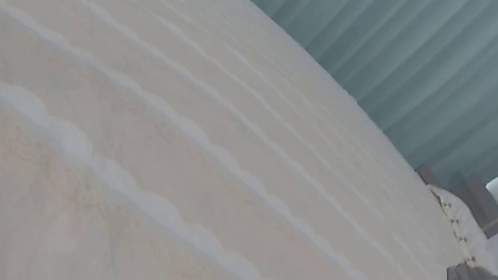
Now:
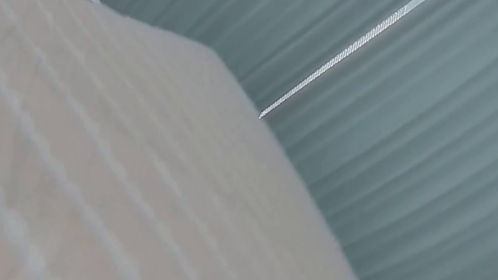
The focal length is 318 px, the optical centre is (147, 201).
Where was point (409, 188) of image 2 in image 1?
[407, 26]
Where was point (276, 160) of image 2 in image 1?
[270, 24]
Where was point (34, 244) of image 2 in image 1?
[63, 121]
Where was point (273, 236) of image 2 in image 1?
[304, 89]
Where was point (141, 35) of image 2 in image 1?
out of view
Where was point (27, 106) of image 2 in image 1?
out of view
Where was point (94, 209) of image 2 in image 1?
[121, 71]
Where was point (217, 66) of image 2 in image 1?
out of view
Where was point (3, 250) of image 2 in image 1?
[21, 138]
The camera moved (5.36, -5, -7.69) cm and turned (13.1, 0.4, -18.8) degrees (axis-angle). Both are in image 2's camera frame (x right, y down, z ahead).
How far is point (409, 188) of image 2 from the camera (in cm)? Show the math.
In image 1: (407, 26)
Lens distortion: too large to triangulate
Depth by eye ≈ 125.1 cm
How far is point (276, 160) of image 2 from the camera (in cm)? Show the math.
In image 1: (270, 24)
Lens distortion: too large to triangulate
Depth by eye ≈ 102.4 cm
